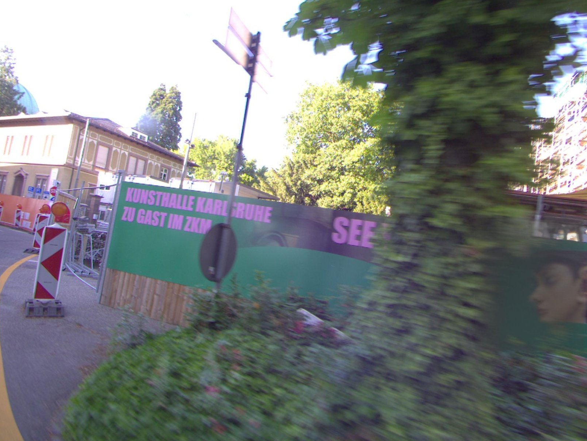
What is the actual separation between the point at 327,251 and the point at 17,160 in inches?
1863

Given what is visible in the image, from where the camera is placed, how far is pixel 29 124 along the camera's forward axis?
134 ft

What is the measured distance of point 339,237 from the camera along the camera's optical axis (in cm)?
507

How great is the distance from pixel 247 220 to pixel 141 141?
4138 centimetres

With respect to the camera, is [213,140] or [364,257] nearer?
[364,257]

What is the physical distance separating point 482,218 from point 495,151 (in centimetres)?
39

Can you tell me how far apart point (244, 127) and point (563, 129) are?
2.78 m

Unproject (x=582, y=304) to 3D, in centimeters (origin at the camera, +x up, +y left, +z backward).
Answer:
(-94, -337, -410)

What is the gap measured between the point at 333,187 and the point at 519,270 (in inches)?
1281

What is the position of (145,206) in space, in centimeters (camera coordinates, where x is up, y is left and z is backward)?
(22, 246, -612)

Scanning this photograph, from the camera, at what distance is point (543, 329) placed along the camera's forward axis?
417 centimetres

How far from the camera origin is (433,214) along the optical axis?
1.99 metres

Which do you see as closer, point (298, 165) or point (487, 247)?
point (487, 247)

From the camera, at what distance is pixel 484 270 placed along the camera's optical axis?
1.87 m

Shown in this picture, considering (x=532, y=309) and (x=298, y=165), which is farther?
(x=298, y=165)

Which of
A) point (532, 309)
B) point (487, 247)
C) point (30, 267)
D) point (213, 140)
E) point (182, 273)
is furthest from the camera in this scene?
point (213, 140)

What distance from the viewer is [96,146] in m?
38.5

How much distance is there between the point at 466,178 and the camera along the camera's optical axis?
2019mm

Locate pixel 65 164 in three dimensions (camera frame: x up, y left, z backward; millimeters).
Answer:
(5181, 21960, -35896)

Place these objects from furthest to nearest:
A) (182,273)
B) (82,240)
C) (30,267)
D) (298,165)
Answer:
(298,165) > (82,240) > (30,267) > (182,273)

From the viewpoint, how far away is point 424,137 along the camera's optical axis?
2.00m

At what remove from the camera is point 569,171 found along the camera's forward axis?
1900 mm

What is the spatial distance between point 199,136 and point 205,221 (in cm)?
7056
